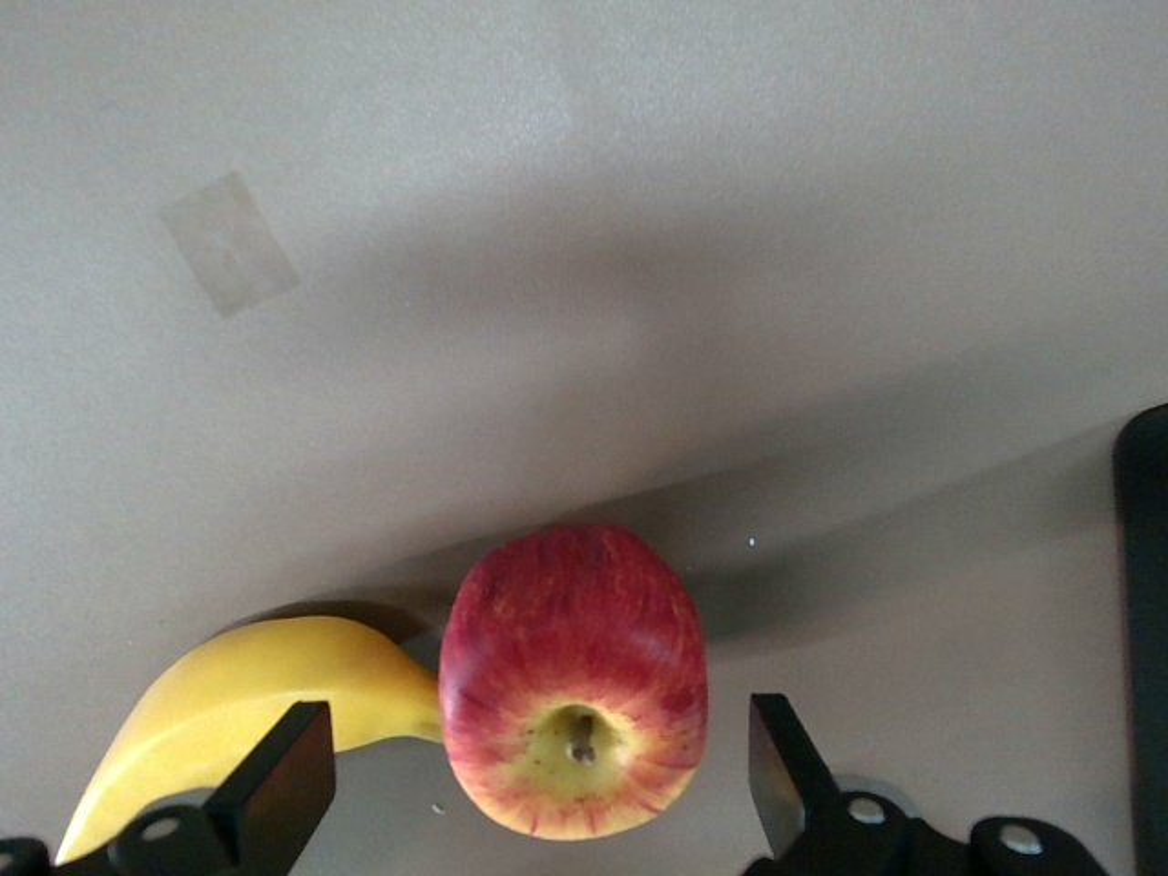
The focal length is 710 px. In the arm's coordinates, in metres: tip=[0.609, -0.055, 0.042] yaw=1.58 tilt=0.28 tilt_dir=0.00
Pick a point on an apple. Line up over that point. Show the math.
Apple: at (573, 701)
Spot straight below the gripper: (545, 713)
Gap right in the picture ≈ 0.008 m
Gap up in the picture ≈ 0.011 m
Picture right, in the arm's axes = (cos(yaw), sin(yaw)) = (cos(1.58), sin(1.58)) = (-0.009, 1.000)
Picture up, in the arm's axes = (-sin(yaw), cos(yaw)) = (-1.000, -0.009)
Move = gap right · picture right + gap up · picture up = 0.008 · (-0.009, 1.000) + 0.011 · (-1.000, -0.009) = (-0.011, 0.008) m
Target = tip + move = (0.609, -0.055) + (-0.011, 0.008) = (0.598, -0.047) m
Length of the move = √((-0.011)² + 0.008²) = 0.014 m
Lined up before moving (within 0.02 m)? 0.014 < 0.02, so yes
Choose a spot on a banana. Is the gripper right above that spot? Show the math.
Banana: at (221, 698)
Spot straight below the gripper: (545, 713)
Gap right in the picture ≈ -0.087 m
Gap up in the picture ≈ -0.010 m (as if seen from straight overhead; perspective puts the point's pixel above the landing spot)
Picture right, in the arm's axes = (cos(yaw), sin(yaw)) = (cos(1.58), sin(1.58)) = (-0.009, 1.000)
Picture up, in the arm's axes = (-sin(yaw), cos(yaw)) = (-1.000, -0.009)
Move = gap right · picture right + gap up · picture up = -0.087 · (-0.009, 1.000) + (-0.010) · (-1.000, -0.009) = (0.011, -0.087) m
Target = tip + move = (0.609, -0.055) + (0.011, -0.087) = (0.620, -0.142) m
Length of the move = √(0.011² + (-0.087)²) = 0.088 m
Lined up (within 0.02 m)? 0.088 ≥ 0.02, so no
